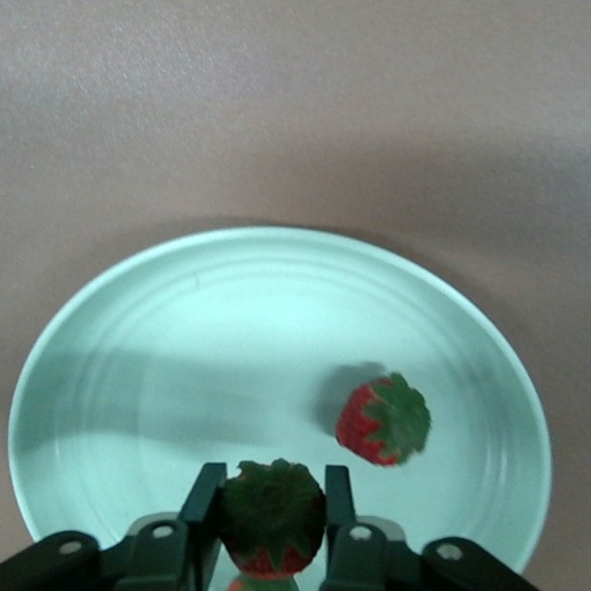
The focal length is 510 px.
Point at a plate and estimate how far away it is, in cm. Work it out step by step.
Location: (221, 347)
Opposite edges: (20, 377), (540, 406)
Size in pixels = sqrt((540 - 20)^2 + (406 - 377)^2) = 521 px
True size: about 18.0 cm
Distance from the camera = focal length * true size / size in pixels = 510 * 18.0 / 521 = 17.6 cm
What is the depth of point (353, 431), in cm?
18.0
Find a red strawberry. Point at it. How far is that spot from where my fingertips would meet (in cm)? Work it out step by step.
Where the fingertips would meet: pixel (274, 513), depth: about 16.4 cm
Red strawberry: pixel (385, 419), depth: about 17.4 cm
Forward = object depth - fingertip depth = 17.4 - 16.4 = 1.0 cm
Right of the fingertips: about 3.7 cm
Down from the fingertips: about -2.8 cm
Straight-line distance = sqrt(forward^2 + right^2 + down^2) = sqrt(1.0^2 + 3.7^2 + (-2.8)^2) = 4.7 cm
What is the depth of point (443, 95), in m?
0.165
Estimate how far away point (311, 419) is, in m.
0.203
